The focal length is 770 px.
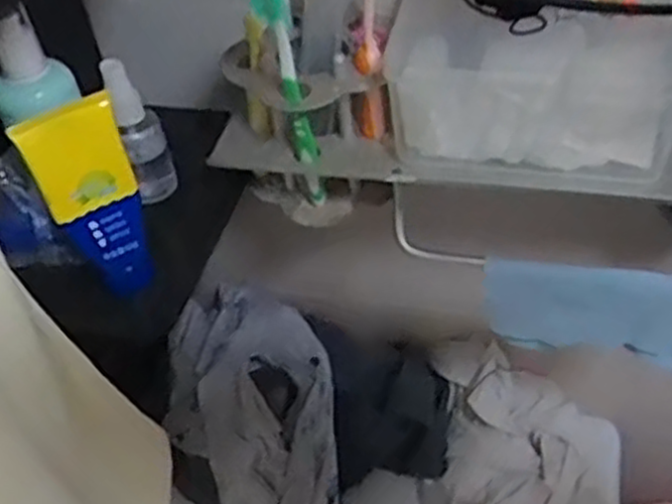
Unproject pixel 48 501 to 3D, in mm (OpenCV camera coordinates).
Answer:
(-180, 157, 488)

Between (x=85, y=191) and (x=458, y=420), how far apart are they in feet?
1.451

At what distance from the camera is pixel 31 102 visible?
19.56 inches

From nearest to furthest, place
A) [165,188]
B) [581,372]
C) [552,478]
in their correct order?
[165,188] < [552,478] < [581,372]

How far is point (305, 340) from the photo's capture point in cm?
74.8

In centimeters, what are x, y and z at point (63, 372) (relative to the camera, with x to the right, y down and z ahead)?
(-17.3, 7.7, 50.1)

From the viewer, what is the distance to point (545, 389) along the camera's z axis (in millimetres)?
765

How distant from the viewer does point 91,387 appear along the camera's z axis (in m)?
0.527

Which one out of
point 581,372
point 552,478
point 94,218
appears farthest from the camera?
point 581,372

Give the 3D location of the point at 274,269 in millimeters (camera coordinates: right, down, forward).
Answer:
(-60, 18, 773)

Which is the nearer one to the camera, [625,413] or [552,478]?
[552,478]

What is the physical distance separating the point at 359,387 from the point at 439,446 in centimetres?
9.8

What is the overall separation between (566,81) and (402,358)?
372 millimetres

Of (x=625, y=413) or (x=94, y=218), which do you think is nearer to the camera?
(x=94, y=218)

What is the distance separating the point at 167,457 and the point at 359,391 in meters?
0.203

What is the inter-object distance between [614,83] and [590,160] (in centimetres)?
4.8

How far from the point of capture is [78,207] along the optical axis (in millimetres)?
450

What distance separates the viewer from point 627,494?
840 millimetres

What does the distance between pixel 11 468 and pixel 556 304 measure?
349 mm

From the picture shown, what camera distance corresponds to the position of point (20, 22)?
0.474m

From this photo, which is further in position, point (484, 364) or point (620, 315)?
point (484, 364)

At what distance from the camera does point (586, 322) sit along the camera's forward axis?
51.1 cm

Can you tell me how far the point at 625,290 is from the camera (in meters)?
0.476
